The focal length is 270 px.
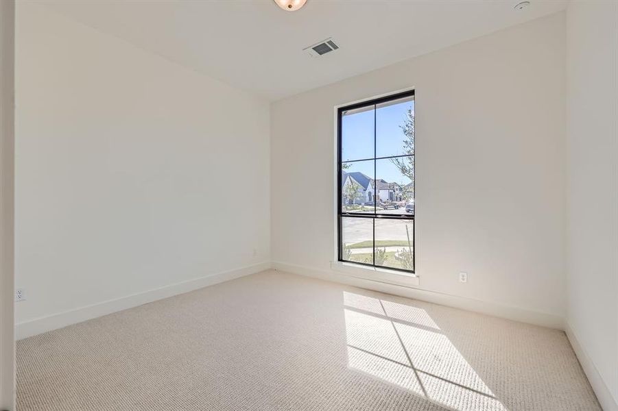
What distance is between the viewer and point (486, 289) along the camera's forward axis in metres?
2.70

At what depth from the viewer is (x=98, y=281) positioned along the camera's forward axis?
2.68 metres

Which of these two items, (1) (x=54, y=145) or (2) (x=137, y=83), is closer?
(1) (x=54, y=145)

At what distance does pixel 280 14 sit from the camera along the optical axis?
2.40 m

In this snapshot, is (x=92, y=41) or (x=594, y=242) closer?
(x=594, y=242)

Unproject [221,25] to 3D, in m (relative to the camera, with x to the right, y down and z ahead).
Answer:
(-0.82, -1.69, 2.56)

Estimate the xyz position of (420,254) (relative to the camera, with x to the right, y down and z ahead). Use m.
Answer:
(1.26, 0.56, 3.09)

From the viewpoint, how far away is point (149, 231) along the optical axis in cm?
307

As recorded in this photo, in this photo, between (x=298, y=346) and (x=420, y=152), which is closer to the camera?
(x=298, y=346)

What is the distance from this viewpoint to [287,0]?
2176mm

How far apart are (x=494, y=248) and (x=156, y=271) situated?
3.62 metres

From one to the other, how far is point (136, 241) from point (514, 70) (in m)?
4.18

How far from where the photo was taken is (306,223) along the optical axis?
4.10 m

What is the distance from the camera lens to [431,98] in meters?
3.00

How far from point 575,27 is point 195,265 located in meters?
4.35

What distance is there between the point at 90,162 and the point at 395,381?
3205 millimetres

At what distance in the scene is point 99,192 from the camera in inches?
106

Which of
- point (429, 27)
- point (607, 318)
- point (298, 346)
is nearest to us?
point (607, 318)

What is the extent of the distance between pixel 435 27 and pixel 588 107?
4.75 ft

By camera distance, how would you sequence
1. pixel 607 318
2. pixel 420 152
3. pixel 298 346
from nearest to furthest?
1. pixel 607 318
2. pixel 298 346
3. pixel 420 152

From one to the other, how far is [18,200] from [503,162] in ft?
14.1

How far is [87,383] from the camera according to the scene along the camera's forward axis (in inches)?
66.6

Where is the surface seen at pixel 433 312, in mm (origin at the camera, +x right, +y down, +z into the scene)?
(1268, 1083, 2760)
